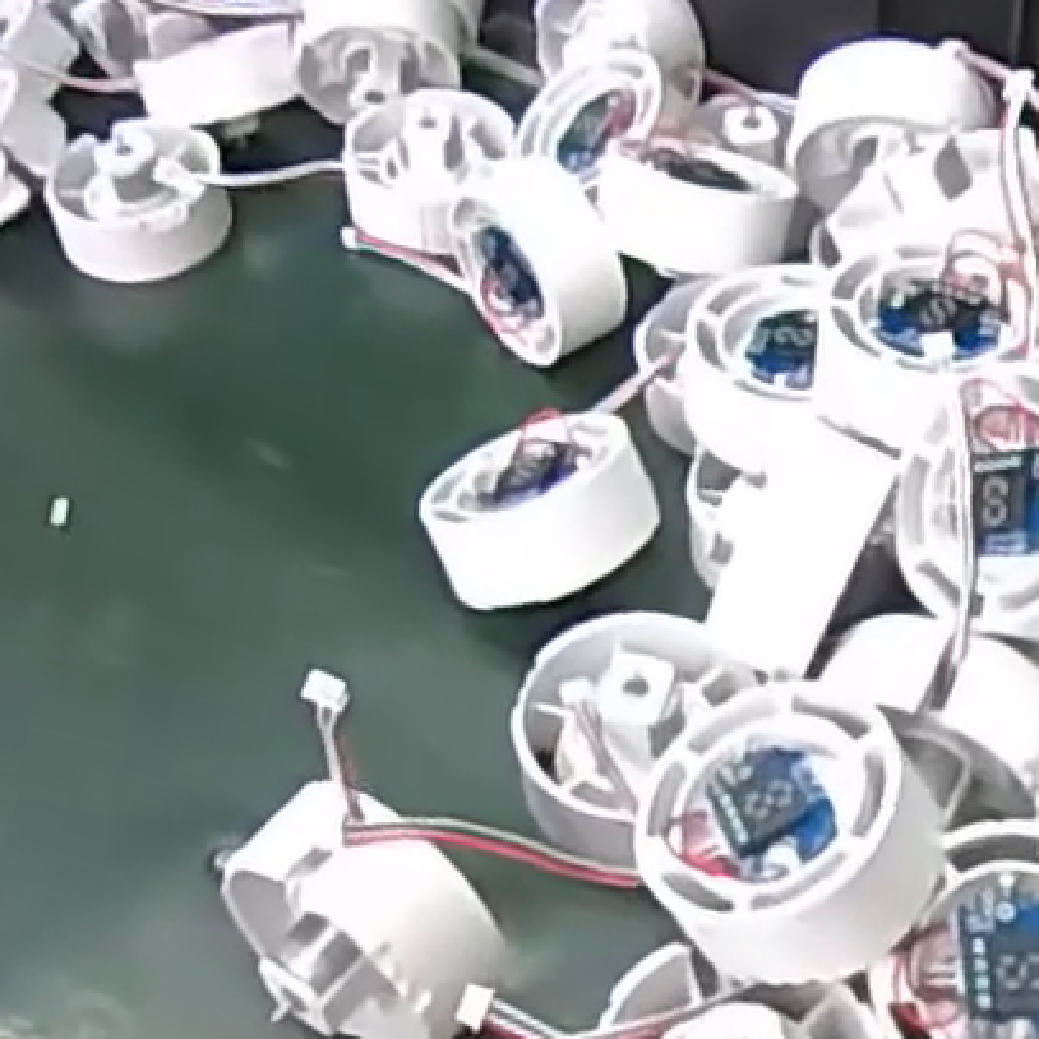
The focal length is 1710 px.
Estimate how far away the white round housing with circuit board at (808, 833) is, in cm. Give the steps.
Edge pixels: (632, 833), (943, 833)
Physical span ≈ 6.0 cm
Span in the image = 943 - 632 = 311 px
Depth = focal length · physical span / span in the image = 1710 · 6.0 / 311 = 33.0 cm
